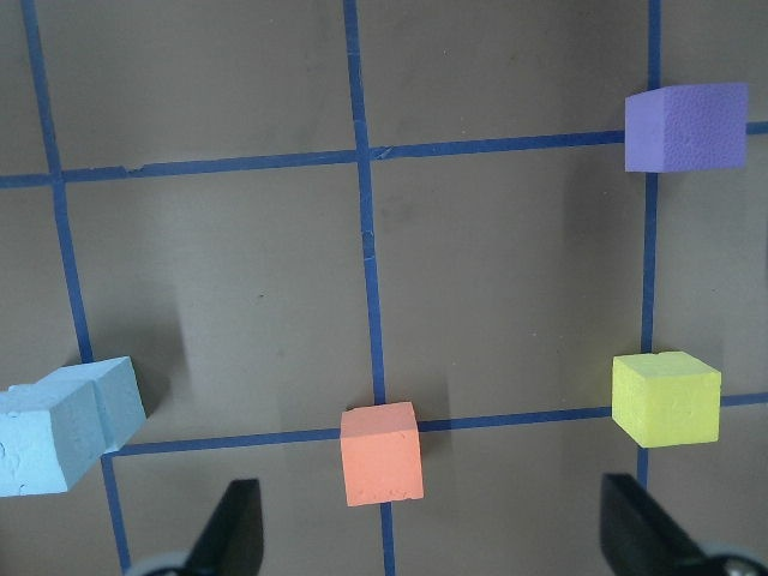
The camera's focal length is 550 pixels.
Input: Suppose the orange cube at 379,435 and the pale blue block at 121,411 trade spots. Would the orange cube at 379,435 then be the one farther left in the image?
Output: Yes
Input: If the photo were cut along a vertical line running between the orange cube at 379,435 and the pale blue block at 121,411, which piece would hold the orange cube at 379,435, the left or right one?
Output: Right
